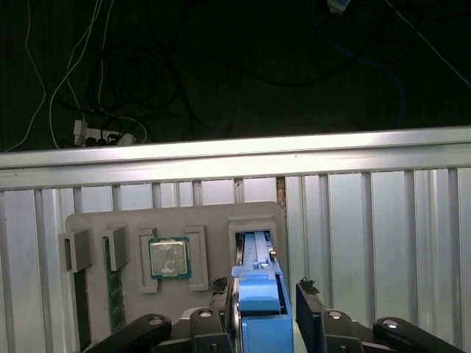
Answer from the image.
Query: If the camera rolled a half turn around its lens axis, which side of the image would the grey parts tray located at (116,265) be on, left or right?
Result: Right.
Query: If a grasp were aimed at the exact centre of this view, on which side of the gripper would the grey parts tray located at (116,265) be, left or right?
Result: Left.
